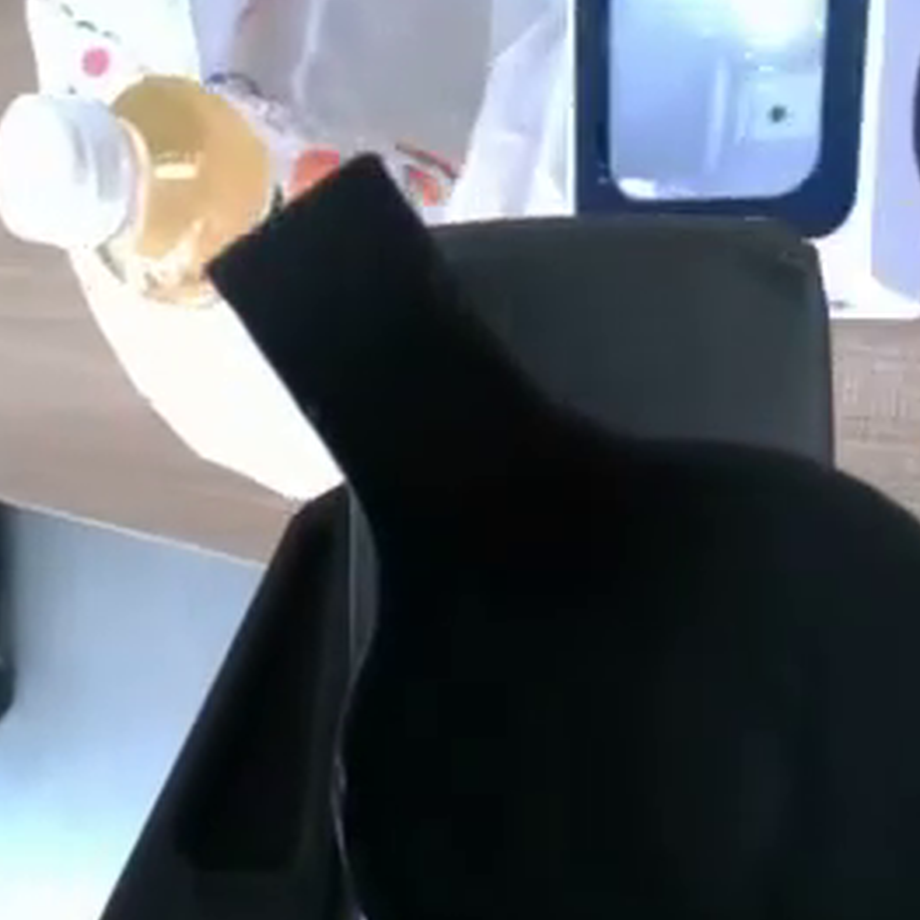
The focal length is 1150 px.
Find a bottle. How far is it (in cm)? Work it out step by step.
Position in the image: (145, 176)
Edge pixels: (117, 274), (205, 88)
Size in the image = √((205 − 117)² + (274 − 88)²) = 206 px
Real size ≈ 6.2 cm
Depth = focal length × real size / size in the image = 1150 × 6.2 / 206 = 34.6 cm
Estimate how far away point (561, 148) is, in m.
0.357
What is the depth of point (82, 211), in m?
0.309
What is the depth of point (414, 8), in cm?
43.3
